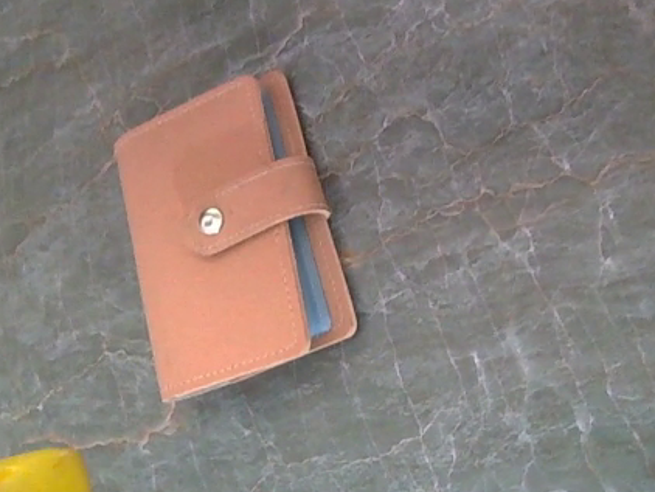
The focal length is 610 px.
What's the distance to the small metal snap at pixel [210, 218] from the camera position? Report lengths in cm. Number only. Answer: 21.3
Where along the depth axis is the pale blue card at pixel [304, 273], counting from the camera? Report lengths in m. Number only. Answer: 0.210
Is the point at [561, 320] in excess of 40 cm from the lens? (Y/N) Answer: N
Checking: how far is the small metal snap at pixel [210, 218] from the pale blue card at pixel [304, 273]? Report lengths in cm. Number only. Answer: 3.7
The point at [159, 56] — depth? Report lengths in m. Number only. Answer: 0.275
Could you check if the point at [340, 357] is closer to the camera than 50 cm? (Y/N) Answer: Y
